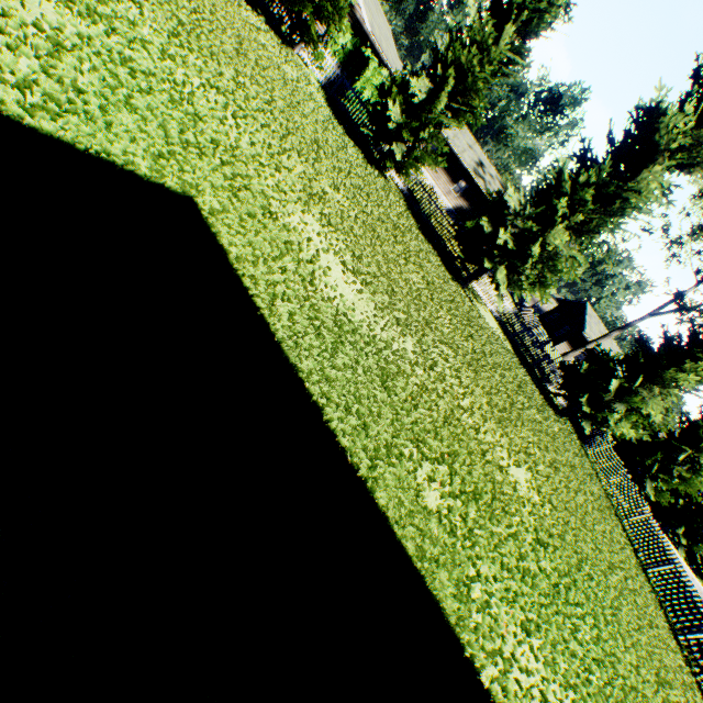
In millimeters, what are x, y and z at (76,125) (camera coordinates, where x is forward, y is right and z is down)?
(3629, -2841, -2330)

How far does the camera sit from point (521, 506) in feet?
25.0

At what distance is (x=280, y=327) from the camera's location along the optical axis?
14.3 feet

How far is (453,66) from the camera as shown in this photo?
13797mm

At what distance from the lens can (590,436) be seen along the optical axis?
2177 cm

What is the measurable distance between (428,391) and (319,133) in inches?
384

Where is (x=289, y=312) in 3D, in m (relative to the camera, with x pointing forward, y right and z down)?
(4.72, -0.83, -0.52)

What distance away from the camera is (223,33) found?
9.54 metres

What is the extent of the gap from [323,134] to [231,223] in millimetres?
9479

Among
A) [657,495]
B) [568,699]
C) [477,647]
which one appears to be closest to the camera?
[477,647]

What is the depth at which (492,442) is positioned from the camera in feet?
27.5

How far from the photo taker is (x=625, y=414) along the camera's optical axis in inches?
693

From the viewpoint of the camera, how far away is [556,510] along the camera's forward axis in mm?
9211

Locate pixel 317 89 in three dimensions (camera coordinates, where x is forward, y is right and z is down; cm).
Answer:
(1667, -159, -1243)

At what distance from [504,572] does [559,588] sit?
2.19 meters

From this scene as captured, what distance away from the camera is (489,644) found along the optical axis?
4.29 metres

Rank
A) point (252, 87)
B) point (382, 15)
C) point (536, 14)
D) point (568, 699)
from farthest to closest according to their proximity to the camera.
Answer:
point (382, 15) > point (536, 14) > point (252, 87) > point (568, 699)

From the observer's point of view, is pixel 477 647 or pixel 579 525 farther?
pixel 579 525

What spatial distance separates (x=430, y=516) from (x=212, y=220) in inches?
189

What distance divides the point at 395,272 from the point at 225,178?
18.1ft

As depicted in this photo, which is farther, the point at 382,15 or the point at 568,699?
the point at 382,15

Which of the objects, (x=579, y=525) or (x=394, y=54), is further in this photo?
(x=394, y=54)

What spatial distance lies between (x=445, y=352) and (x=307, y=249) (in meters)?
4.81
